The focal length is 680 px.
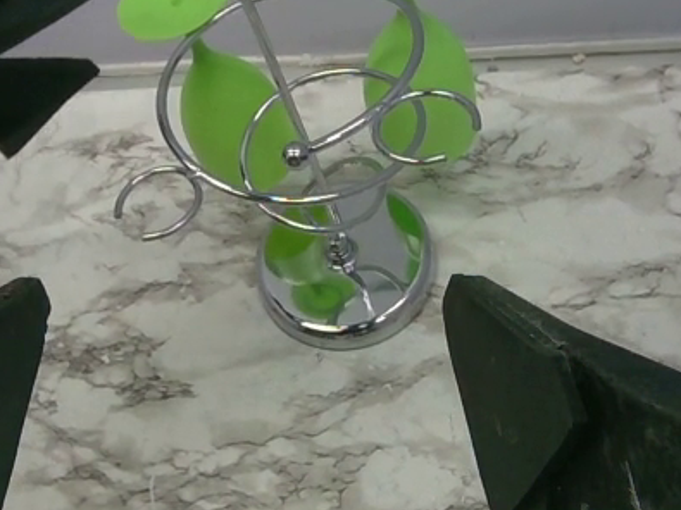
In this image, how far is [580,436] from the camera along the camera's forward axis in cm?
9.2

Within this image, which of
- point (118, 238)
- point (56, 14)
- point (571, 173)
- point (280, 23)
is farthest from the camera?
point (280, 23)

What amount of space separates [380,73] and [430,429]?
0.818 ft

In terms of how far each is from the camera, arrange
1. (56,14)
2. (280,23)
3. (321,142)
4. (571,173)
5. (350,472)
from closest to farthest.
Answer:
(321,142), (56,14), (350,472), (571,173), (280,23)

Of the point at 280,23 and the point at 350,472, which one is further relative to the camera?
the point at 280,23

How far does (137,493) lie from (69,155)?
359 mm

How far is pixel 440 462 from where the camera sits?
48.1cm

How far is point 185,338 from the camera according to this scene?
0.561 meters

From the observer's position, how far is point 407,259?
538 mm

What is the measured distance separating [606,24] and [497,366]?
1.946 ft

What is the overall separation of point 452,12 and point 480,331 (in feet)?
1.853

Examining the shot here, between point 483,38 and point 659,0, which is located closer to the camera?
point 659,0

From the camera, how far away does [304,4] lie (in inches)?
25.23

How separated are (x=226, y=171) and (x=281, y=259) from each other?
0.099 m

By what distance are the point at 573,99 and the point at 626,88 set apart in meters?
0.045

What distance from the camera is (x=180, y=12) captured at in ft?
1.300

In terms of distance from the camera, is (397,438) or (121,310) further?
(121,310)

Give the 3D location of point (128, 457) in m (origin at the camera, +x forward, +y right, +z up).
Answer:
(0.521, -0.164, -0.156)

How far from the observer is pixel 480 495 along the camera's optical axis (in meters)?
0.468

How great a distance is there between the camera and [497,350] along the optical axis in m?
0.122

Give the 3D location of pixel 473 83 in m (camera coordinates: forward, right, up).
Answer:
(0.481, 0.093, 0.121)

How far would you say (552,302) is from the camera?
1.709 feet

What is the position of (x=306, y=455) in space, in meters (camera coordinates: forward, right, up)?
(0.499, -0.026, -0.144)
